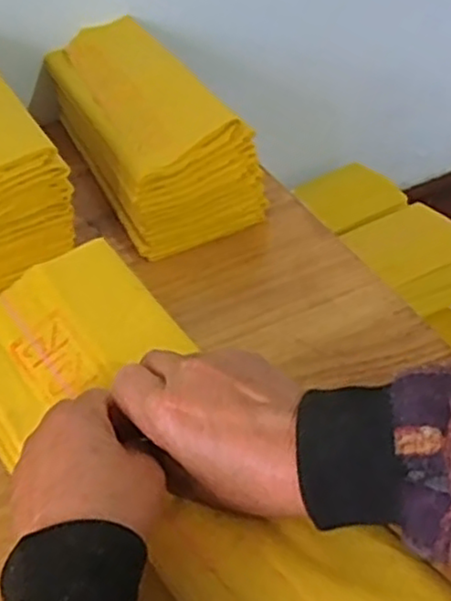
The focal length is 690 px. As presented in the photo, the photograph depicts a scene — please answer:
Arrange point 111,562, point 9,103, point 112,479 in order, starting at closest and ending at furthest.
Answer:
point 111,562 → point 112,479 → point 9,103

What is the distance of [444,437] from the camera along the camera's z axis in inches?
11.25

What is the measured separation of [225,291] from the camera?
0.615 meters

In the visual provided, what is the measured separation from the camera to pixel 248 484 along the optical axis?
0.318 m

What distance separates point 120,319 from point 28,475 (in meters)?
0.140

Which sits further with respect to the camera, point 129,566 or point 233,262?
point 233,262

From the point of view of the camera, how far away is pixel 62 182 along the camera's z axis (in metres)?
0.552

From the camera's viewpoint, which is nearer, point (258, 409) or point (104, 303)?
point (258, 409)

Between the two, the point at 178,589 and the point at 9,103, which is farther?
the point at 9,103

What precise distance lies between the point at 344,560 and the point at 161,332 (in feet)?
0.582

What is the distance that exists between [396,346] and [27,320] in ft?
0.940

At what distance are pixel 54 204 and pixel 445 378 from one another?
1.195 feet

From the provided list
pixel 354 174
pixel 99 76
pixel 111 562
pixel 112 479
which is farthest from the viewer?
pixel 354 174

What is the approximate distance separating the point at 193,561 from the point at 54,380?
140 mm

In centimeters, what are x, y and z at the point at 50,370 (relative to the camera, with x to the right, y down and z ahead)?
(-10.6, 4.2, 41.3)

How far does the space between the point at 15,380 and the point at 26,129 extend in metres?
0.252

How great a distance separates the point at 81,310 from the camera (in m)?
0.437

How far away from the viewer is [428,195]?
1339 mm

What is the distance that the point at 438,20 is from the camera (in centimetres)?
113.0

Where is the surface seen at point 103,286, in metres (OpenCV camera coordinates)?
(-0.081, -0.009, 0.451)

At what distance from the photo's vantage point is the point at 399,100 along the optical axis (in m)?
1.242

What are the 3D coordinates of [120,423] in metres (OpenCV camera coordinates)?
(-0.053, 0.062, 0.348)

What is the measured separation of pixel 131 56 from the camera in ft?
2.425
